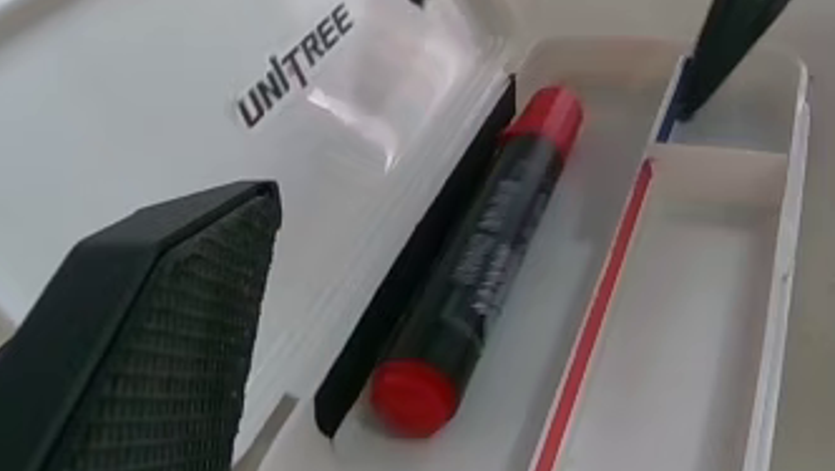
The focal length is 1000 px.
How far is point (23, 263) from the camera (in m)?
0.17
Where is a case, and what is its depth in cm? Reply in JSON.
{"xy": [235, 36], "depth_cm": 22.3}
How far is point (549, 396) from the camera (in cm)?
21.7
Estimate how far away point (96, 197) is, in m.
0.18
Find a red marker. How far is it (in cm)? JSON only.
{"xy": [421, 381], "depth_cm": 20.7}
